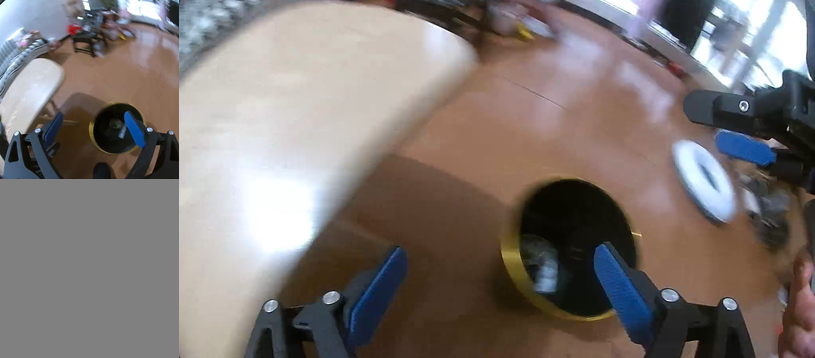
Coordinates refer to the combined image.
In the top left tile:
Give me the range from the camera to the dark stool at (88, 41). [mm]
about 924 mm
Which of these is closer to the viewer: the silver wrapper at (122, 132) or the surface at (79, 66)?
the silver wrapper at (122, 132)
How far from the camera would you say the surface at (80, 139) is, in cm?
about 54.7 cm
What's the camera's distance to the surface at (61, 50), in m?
about 1.529 m
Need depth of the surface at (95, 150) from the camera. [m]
about 0.477 m
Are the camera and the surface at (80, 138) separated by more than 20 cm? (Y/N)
Y
